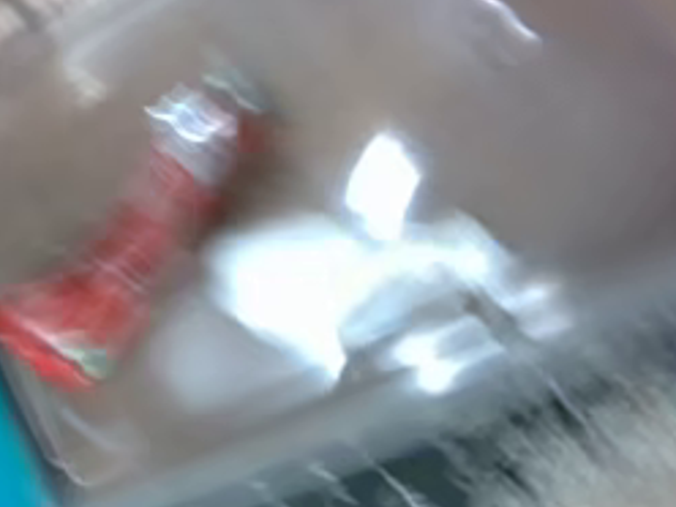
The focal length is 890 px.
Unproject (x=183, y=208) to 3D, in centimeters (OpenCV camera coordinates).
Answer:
(-5.4, -1.6, 30.5)

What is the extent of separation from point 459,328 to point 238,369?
76 mm

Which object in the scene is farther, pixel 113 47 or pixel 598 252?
pixel 113 47

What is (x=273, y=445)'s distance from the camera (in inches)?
11.68

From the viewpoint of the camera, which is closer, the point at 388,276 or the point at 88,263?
the point at 388,276

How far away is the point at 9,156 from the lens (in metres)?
0.329

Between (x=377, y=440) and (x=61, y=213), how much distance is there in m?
0.142

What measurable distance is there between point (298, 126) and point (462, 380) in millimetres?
102

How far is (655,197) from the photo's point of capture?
0.298m

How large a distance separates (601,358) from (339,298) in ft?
0.274

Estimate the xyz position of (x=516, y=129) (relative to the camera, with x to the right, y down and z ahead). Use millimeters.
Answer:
(55, -39, 305)

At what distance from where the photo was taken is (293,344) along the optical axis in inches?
12.23

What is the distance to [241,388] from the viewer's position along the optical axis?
0.312m

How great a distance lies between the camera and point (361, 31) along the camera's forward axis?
0.314 m

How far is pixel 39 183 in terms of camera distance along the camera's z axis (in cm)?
32.8

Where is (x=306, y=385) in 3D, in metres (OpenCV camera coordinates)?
(-0.012, 0.046, 0.309)

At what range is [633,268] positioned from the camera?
11.70 inches

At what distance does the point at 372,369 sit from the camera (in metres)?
0.306

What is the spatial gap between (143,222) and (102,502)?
107mm

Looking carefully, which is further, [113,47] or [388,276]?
[113,47]

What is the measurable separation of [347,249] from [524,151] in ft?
0.224
